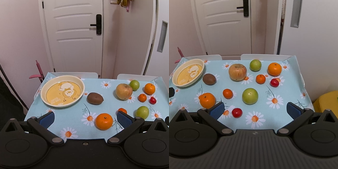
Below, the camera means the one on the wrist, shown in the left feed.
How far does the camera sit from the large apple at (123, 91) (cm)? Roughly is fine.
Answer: Approximately 36 cm
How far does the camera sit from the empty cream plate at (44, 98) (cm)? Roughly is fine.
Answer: Approximately 38 cm
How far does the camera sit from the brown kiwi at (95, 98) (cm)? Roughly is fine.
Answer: Approximately 37 cm
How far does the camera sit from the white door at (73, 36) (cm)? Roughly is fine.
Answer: Approximately 117 cm
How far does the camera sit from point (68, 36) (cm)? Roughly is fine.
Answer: Approximately 117 cm
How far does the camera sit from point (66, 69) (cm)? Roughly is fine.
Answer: Approximately 151 cm
